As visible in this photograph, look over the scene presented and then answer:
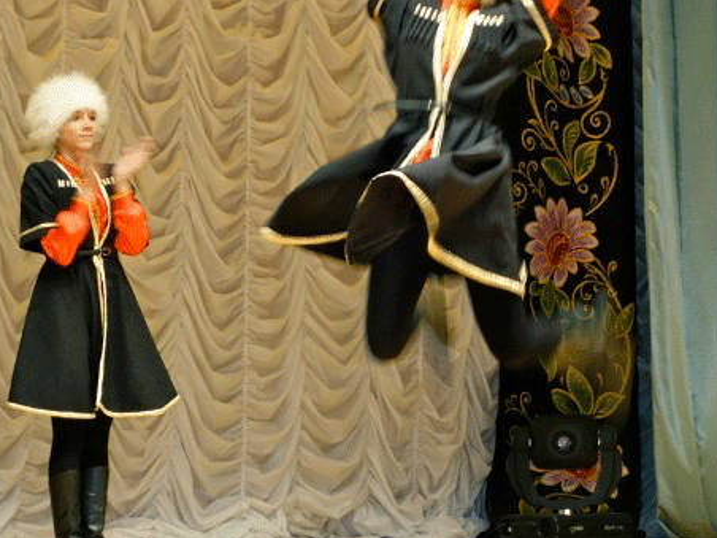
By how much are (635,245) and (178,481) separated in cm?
246

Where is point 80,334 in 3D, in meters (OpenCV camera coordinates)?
(-0.78, 0.18, 7.71)

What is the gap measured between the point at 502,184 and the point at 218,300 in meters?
4.58

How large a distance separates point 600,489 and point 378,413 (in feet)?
3.04

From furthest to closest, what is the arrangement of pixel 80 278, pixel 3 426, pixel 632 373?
pixel 632 373, pixel 3 426, pixel 80 278

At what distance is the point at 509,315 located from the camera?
19.3 feet

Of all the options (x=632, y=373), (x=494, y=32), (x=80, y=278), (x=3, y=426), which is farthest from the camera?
(x=632, y=373)

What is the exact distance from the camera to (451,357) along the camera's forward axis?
11116mm

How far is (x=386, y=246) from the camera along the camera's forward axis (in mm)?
5674

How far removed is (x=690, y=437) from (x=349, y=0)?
7.40 ft

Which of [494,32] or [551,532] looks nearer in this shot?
[494,32]

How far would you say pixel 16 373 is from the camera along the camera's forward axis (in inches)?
301

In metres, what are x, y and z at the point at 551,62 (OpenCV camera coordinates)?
(0.80, -0.85, 11.35)

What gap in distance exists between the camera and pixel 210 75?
34.2 feet

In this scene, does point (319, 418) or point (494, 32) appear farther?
point (319, 418)

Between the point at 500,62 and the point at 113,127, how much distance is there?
14.1 feet

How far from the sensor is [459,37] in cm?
592

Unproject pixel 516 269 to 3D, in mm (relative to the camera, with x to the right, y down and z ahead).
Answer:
(333, 0, 5803)

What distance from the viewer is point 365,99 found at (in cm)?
1099

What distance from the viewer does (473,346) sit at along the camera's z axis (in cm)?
1128

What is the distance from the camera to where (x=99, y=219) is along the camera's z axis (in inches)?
307

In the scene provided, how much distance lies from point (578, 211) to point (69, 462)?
4.08m
